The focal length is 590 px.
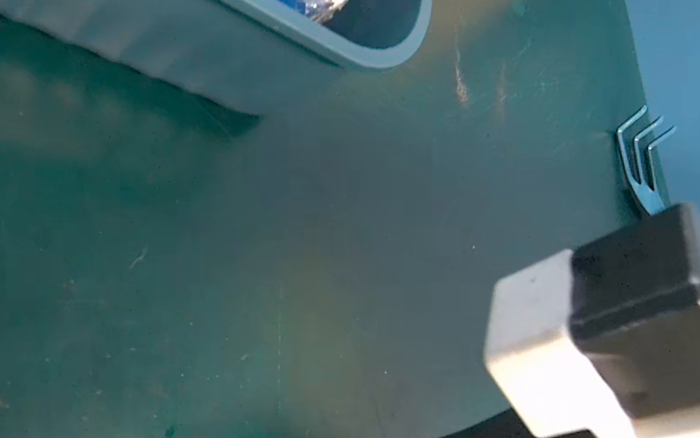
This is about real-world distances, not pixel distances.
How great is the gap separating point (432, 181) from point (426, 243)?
0.114ft

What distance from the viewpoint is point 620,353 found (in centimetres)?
12.9

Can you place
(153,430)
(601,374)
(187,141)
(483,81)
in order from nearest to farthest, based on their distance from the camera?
1. (601,374)
2. (153,430)
3. (187,141)
4. (483,81)

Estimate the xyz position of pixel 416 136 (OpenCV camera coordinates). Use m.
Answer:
(0.031, -0.037, 0.327)

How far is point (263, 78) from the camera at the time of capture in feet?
0.67

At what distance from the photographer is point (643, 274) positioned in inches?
5.20

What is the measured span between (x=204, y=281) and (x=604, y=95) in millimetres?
433

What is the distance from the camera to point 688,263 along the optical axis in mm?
128

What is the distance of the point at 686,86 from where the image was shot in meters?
0.65

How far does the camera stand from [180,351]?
192 mm

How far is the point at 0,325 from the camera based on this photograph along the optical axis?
15.1 centimetres

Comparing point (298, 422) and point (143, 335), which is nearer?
point (143, 335)

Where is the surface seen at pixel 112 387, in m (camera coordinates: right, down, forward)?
(-0.074, 0.049, 0.171)

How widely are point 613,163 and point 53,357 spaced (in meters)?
0.47

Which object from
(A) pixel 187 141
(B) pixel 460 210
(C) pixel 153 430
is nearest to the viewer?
(C) pixel 153 430

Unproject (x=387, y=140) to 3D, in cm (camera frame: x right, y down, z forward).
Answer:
(1.5, -3.3, 30.7)

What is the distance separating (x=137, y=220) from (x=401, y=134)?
0.532ft

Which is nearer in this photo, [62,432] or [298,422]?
[62,432]

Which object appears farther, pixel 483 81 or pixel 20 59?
pixel 483 81

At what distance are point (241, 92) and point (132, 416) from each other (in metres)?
0.11

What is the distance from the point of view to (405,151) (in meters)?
0.32

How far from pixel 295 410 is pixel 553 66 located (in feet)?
1.13

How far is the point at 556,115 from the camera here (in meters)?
0.46
